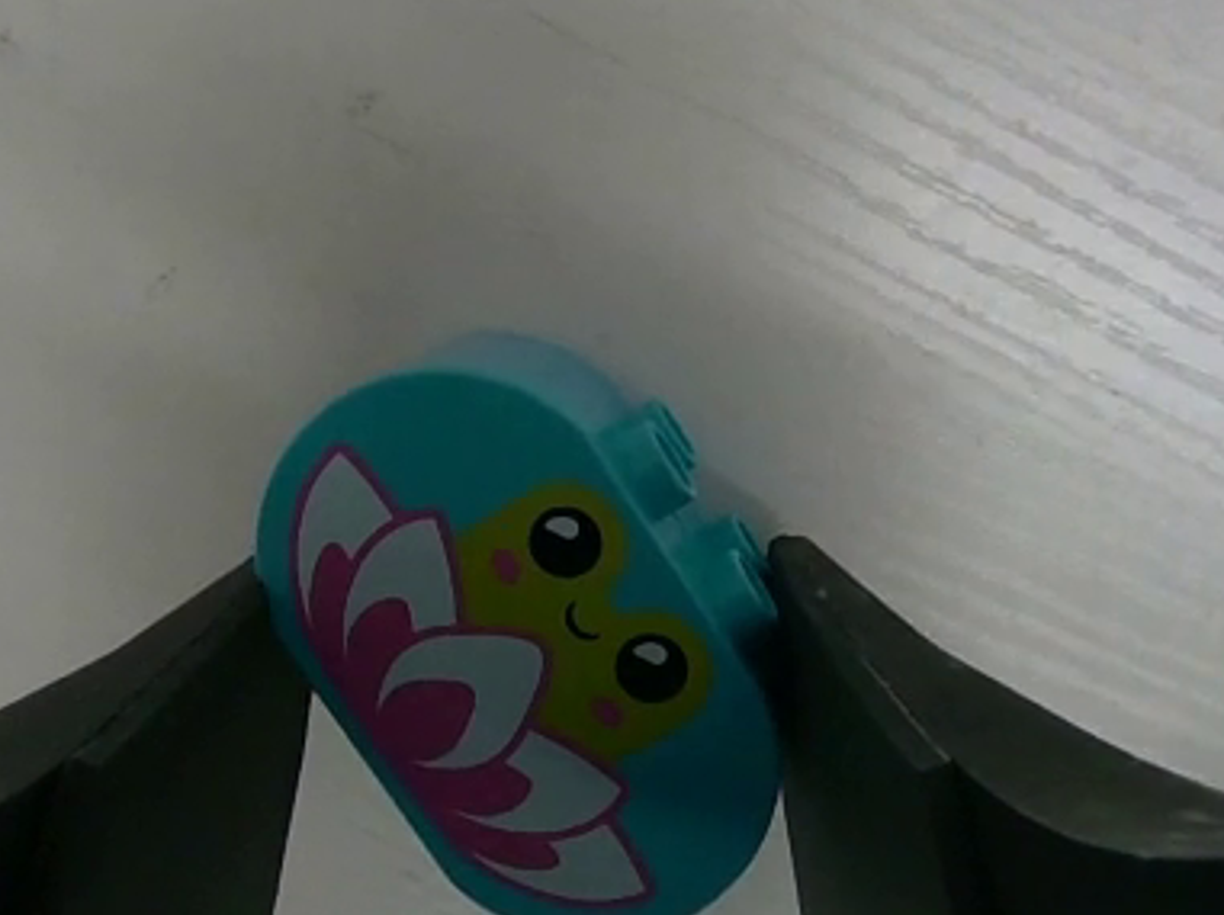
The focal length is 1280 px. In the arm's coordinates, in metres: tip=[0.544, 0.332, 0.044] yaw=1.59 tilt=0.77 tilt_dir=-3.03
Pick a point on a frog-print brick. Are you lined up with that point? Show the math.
Frog-print brick: pixel (531, 669)
Spot straight below the gripper: (540, 568)
Error right in the image ≈ 0.002 m
Error up in the image ≈ -0.004 m
Image right, in the arm's axes = (cos(yaw), sin(yaw)) = (cos(1.59), sin(1.59)) = (-0.019, 1.000)
Image up, in the arm's axes = (-sin(yaw), cos(yaw)) = (-1.000, -0.019)
Move = error right × image right + error up × image up = 0.002 × (-0.019, 1.000) + (-0.004) × (-1.000, -0.019) = (0.004, 0.002) m
Goal = tip + move = (0.544, 0.332) + (0.004, 0.002) = (0.548, 0.334) m
Length of the move = √(0.004² + 0.002²) = 0.004 m
Lined up (within 0.02 m)? 0.004 < 0.02, so yes
